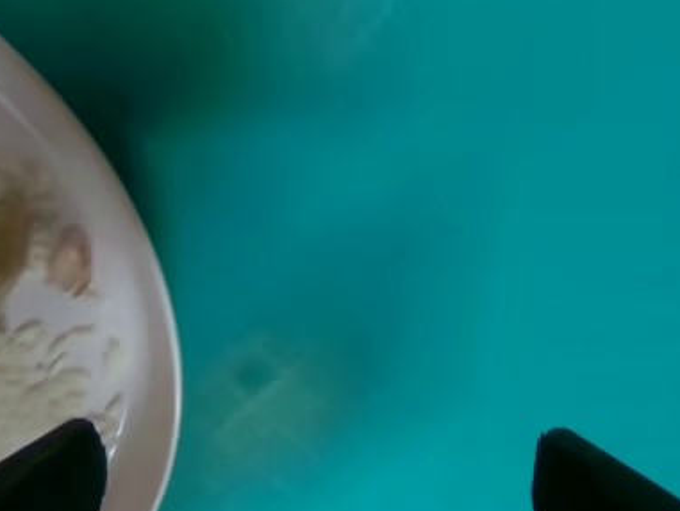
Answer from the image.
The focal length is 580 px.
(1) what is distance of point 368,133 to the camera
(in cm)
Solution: Roughly 14 cm.
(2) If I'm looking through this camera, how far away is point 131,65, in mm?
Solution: Roughly 121 mm from the viewpoint.
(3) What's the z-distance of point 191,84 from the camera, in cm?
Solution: Somewhere near 13 cm.
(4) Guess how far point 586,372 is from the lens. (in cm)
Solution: 18 cm from the camera.
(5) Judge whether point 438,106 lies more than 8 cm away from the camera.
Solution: yep
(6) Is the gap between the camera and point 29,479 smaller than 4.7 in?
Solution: yep
